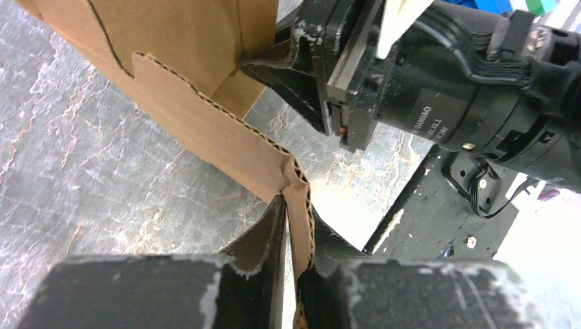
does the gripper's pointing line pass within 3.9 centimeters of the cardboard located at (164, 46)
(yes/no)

no

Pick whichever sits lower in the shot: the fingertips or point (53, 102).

the fingertips

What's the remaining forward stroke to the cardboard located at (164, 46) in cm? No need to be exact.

5 centimeters

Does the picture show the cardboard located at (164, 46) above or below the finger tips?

above

